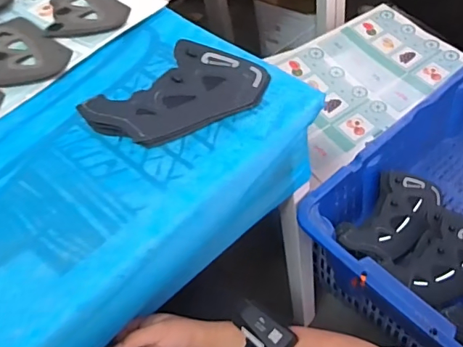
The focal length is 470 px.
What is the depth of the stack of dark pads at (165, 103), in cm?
58.1
